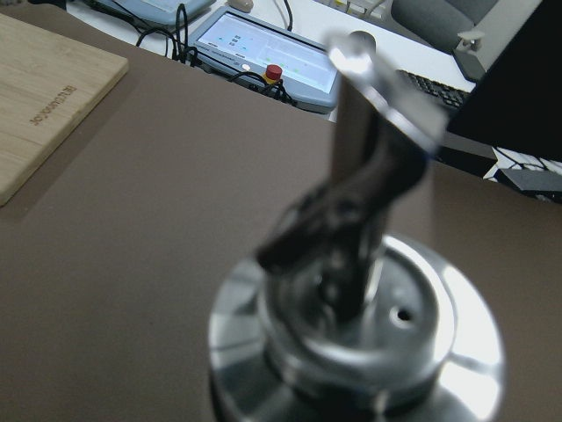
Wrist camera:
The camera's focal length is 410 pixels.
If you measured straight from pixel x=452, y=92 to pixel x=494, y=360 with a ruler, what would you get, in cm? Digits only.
85.8
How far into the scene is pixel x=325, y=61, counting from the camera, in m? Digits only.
0.817
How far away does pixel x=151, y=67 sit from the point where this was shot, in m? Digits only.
0.514
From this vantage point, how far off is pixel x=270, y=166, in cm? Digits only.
45.7
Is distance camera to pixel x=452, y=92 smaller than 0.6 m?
No.
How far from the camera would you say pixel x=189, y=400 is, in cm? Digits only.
27.9
